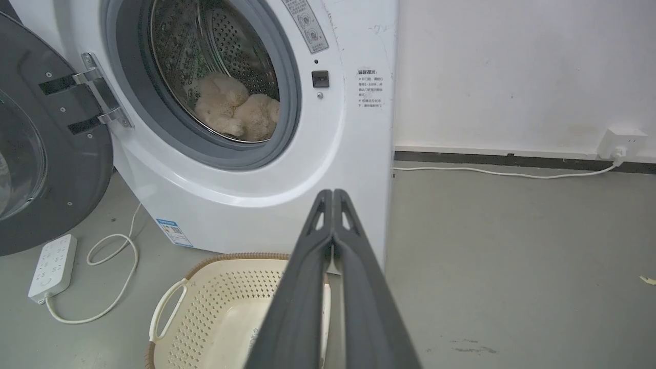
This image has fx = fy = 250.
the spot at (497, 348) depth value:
18.5in
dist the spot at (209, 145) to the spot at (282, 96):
9.7in
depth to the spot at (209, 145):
20.6in
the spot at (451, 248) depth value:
25.7in
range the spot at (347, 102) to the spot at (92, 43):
17.2in
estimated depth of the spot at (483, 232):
26.7in
